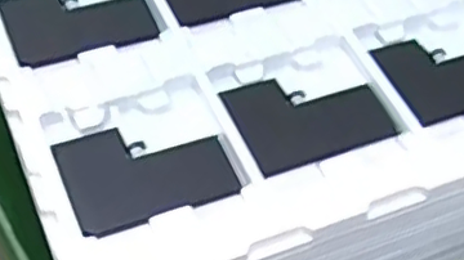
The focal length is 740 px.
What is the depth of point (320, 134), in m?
0.436
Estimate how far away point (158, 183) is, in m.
0.405
